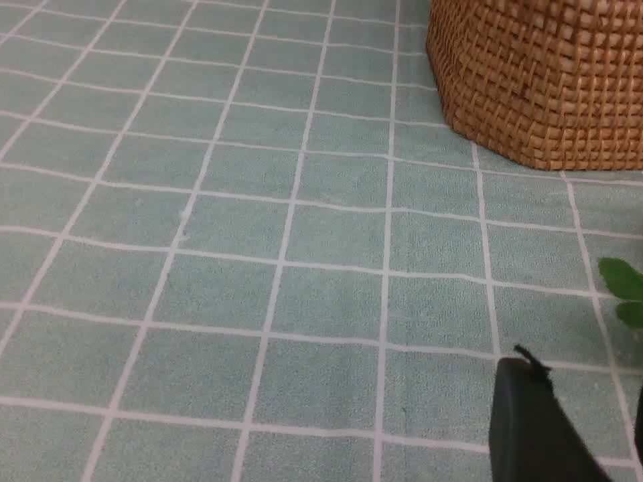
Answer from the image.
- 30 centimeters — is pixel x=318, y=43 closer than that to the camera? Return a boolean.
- False
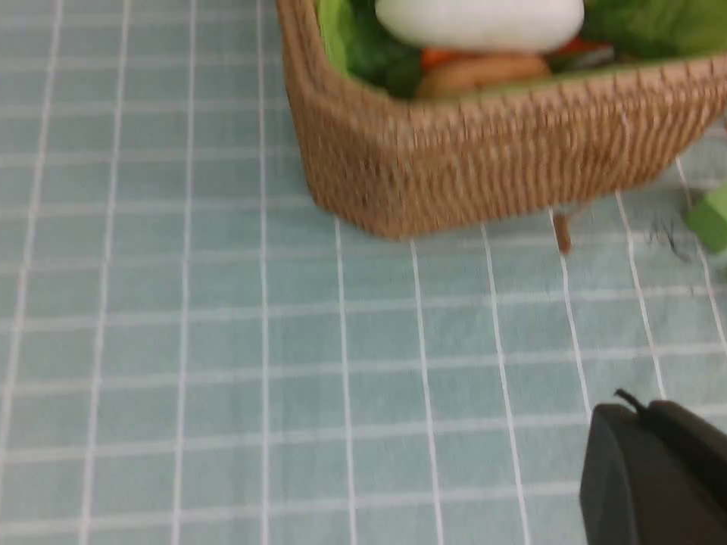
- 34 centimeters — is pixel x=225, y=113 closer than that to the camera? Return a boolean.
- False
